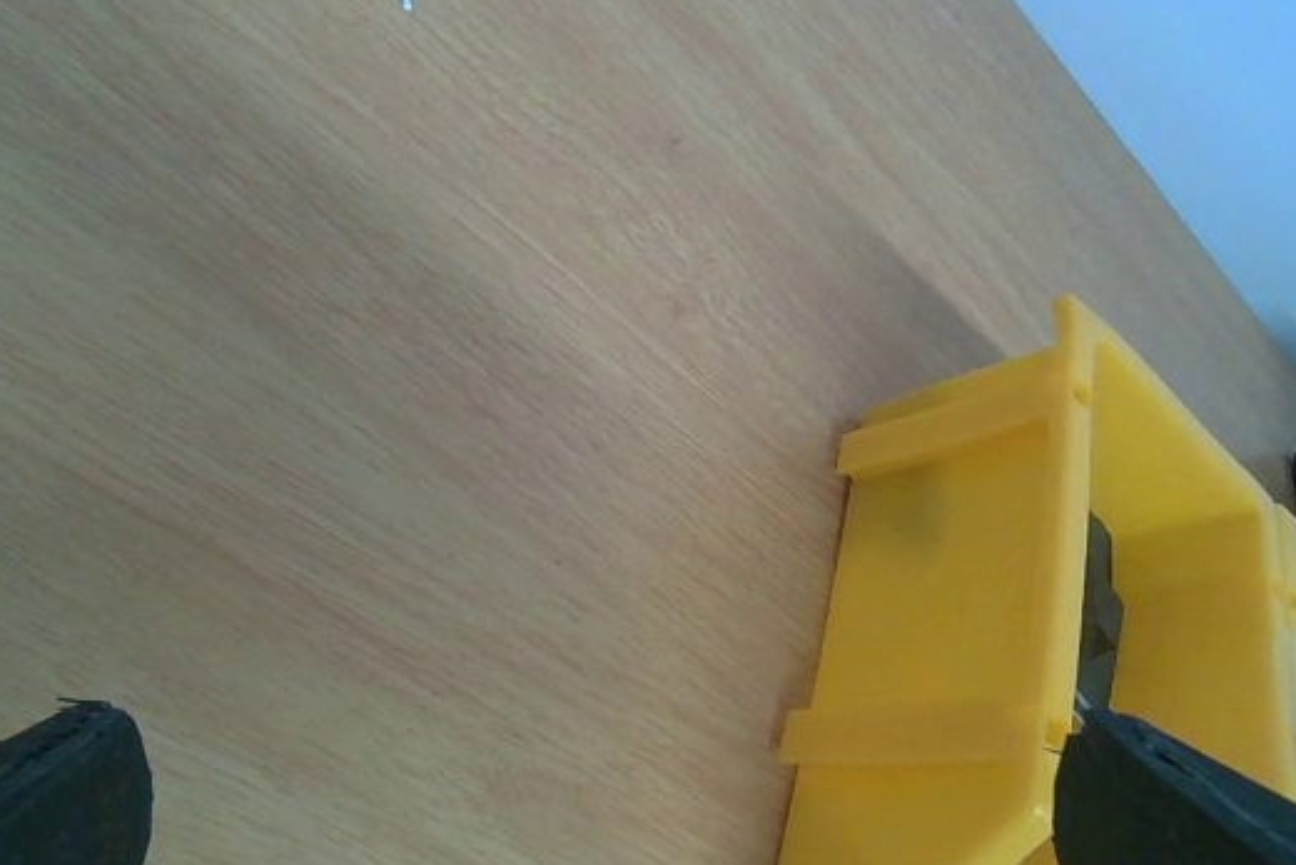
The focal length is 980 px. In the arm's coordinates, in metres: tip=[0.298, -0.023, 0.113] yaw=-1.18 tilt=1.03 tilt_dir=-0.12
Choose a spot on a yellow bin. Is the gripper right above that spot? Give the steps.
Yellow bin: pixel (928, 741)
Spot straight below the gripper: (229, 785)
Gap right in the image ~ 0.135 m
Gap up in the image ~ 0.013 m
Image right, in the arm's axes = (cos(yaw), sin(yaw)) = (cos(-1.18), sin(-1.18)) = (0.381, -0.925)
Image up, in the arm's axes = (-sin(yaw), cos(yaw)) = (0.925, 0.381)
Move = gap right * image right + gap up * image up = 0.135 * (0.381, -0.925) + 0.013 * (0.925, 0.381) = (0.063, -0.120) m
New position = tip + move = (0.298, -0.023) + (0.063, -0.120) = (0.361, -0.143) m
Length of the move = sqrt(0.063**2 + (-0.120)**2) = 0.136 m
Lined up (within 0.02 m)? 0.136 >= 0.02, so no
